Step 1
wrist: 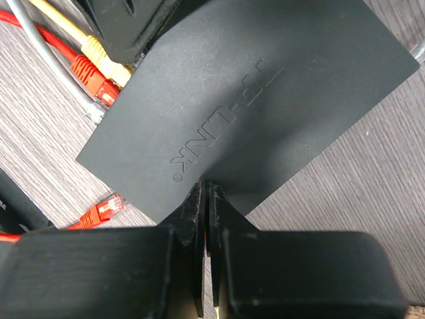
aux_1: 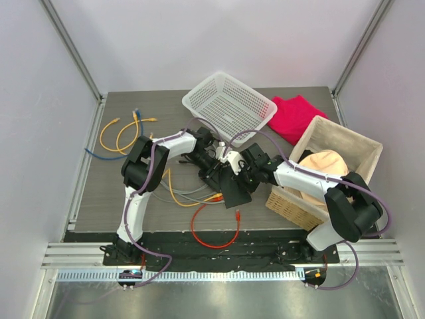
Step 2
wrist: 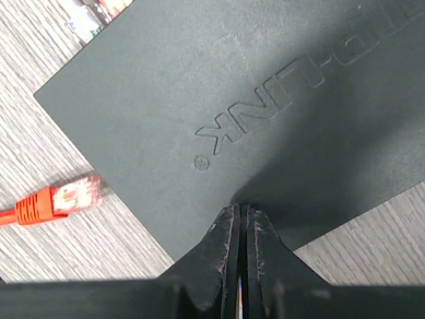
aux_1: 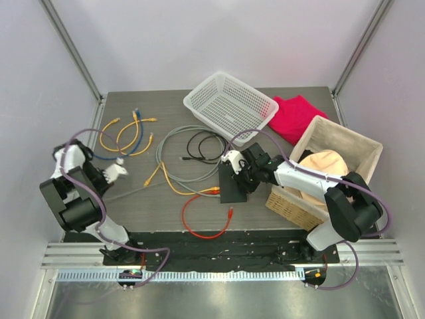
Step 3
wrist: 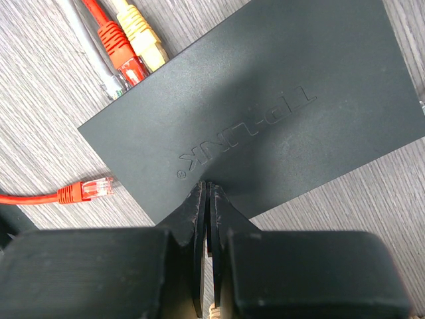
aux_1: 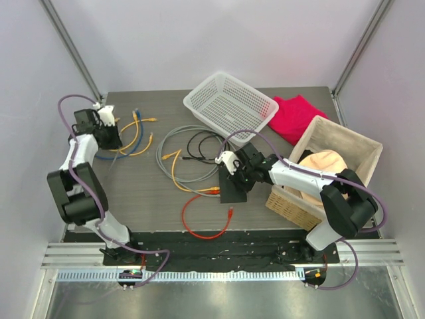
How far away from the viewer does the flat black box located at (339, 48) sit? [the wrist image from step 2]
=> ~12.6 cm
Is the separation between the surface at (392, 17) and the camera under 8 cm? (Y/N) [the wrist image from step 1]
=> N
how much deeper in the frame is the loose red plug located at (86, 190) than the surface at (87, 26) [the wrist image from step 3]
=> ~2.5 cm
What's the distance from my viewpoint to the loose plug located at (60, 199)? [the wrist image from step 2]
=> ~18.7 cm
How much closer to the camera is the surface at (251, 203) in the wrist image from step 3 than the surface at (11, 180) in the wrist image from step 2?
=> 4.8 cm
